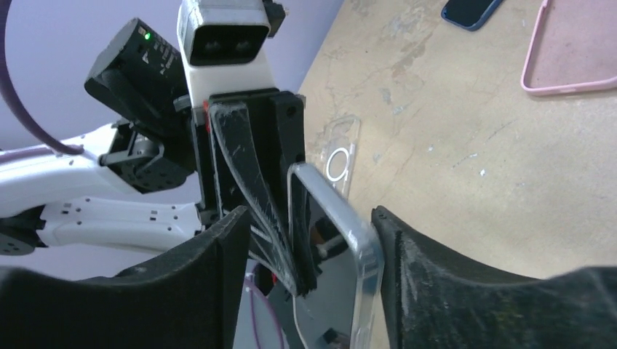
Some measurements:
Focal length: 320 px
Please report the distance between the lens and the glossy screen at (327, 299). (in cm) A rough figure will do. Format: JSON
=> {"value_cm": 18}
How far back from the lens is the surface at (437, 153)? (in cm) A rough figure will do. Format: JSON
=> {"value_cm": 35}
I'm trying to tell which is farther from the camera, the surface at (380, 232) or the surface at (558, 129). Format: JSON
=> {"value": "surface at (558, 129)"}
From where this photo was taken, how far away is the surface at (207, 193)? (in cm) A rough figure will do. Format: JSON
=> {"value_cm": 23}
